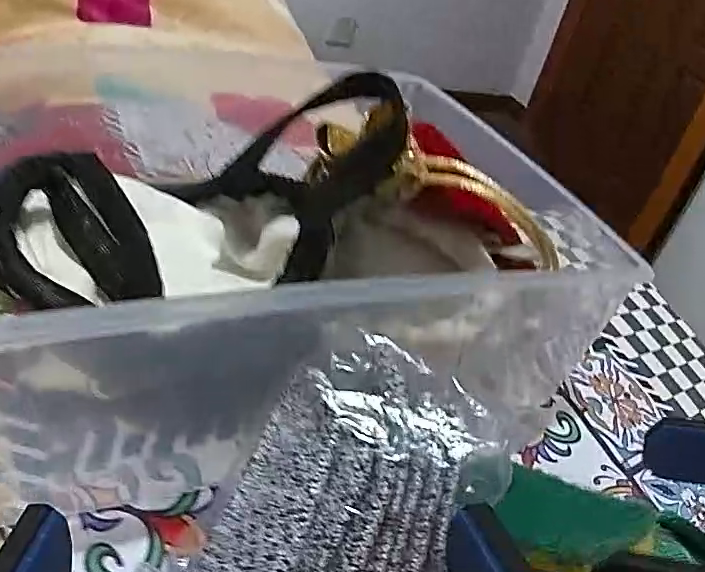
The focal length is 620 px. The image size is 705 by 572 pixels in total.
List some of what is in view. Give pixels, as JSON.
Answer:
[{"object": "clear bag", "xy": [318, 519]}]

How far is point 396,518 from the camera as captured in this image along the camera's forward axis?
12.4cm

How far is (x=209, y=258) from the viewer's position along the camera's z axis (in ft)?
0.657

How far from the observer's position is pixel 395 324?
0.476ft

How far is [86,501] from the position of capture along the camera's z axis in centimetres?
14.1

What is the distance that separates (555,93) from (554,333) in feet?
7.311

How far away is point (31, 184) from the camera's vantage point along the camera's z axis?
0.576 feet

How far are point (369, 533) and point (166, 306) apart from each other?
0.063m

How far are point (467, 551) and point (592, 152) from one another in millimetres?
2204

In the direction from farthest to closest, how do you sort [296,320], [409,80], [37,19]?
1. [37,19]
2. [409,80]
3. [296,320]

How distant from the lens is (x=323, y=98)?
16.9cm

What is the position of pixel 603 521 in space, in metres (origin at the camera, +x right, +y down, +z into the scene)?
(0.059, 0.051, 0.125)

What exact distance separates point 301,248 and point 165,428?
0.057m

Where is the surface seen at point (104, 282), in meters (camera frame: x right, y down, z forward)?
(-0.068, -0.002, 0.160)

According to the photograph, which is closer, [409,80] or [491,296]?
[491,296]

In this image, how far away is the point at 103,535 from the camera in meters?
0.143

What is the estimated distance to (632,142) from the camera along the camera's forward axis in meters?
1.897

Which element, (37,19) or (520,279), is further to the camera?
(37,19)
